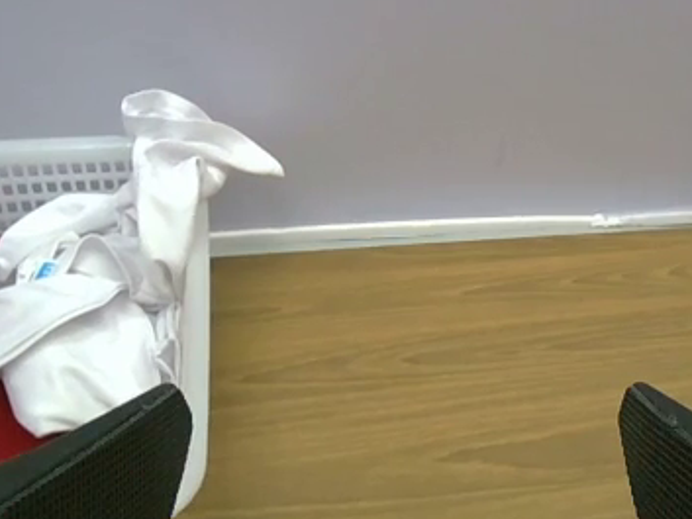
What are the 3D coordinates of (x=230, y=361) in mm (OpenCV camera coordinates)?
(-84, 76, 574)

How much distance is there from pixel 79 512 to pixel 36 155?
1.776 feet

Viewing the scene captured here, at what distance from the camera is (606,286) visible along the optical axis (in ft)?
2.09

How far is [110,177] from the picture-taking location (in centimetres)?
61.5

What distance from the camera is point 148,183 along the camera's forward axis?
0.51 meters

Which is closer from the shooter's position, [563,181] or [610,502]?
[610,502]

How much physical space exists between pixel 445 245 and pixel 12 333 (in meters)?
0.36

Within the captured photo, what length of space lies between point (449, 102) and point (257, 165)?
0.17 meters

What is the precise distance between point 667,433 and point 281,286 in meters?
0.53

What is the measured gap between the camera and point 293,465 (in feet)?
1.64

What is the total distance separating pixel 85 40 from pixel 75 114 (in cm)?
6.3

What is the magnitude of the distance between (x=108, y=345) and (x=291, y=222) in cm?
25.6

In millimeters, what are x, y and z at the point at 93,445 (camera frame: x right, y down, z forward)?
(-37, 27, 114)

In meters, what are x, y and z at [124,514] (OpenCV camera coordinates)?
(-0.035, 0.040, 0.123)

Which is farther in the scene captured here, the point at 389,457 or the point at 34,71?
the point at 34,71

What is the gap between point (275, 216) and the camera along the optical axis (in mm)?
701

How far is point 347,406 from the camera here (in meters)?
0.54

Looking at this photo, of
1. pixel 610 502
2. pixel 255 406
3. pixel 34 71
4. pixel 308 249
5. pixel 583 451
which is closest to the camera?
pixel 610 502

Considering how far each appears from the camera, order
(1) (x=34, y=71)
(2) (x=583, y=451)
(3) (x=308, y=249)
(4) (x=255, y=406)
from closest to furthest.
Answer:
(2) (x=583, y=451), (4) (x=255, y=406), (1) (x=34, y=71), (3) (x=308, y=249)

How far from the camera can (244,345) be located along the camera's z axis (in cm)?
58.7

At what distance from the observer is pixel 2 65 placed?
599mm

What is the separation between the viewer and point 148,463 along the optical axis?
132mm

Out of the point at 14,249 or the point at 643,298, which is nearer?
the point at 14,249
